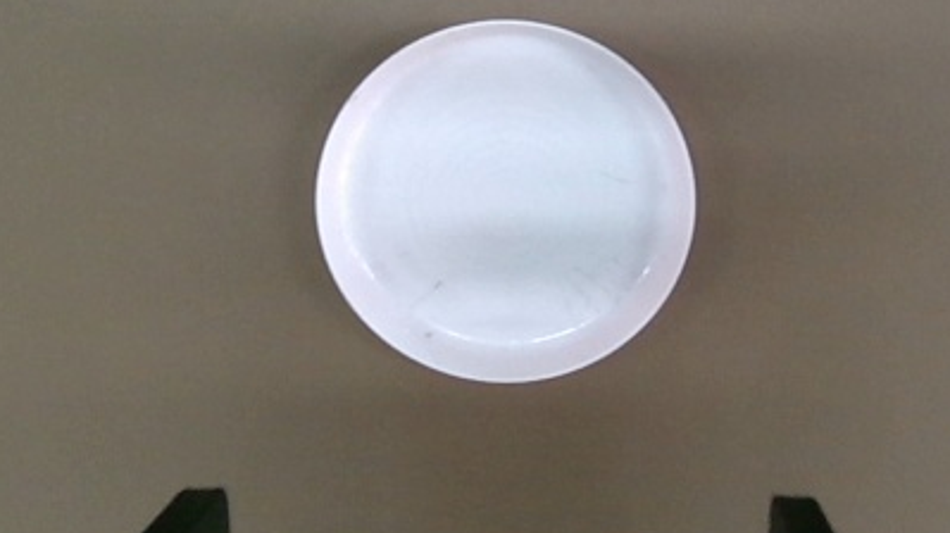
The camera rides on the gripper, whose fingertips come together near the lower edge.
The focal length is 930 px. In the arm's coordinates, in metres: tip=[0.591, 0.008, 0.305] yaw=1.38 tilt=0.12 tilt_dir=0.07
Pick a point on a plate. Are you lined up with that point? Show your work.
Plate: at (505, 196)
Going straight down, the gripper lands at: (520, 159)
Offset right in the picture ≈ -0.008 m
Offset up in the picture ≈ -0.019 m
Picture right, in the arm's axes = (cos(yaw), sin(yaw)) = (cos(1.38), sin(1.38)) = (0.190, 0.982)
Picture up, in the arm's axes = (-sin(yaw), cos(yaw)) = (-0.982, 0.190)
Move = offset right × picture right + offset up × picture up = -0.008 × (0.190, 0.982) + (-0.019) × (-0.982, 0.190) = (0.017, -0.011) m
Goal = tip + move = (0.591, 0.008) + (0.017, -0.011) = (0.608, -0.003) m
Distance to move = √(0.017² + (-0.011)²) = 0.02025 m
Lined up (within 0.02 m)? 0.02025 ≥ 0.02, so no
